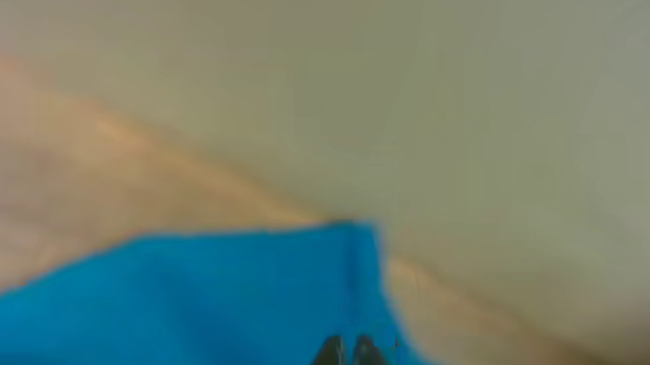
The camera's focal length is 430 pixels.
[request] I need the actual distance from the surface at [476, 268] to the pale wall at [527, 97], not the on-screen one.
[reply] 0.23 m
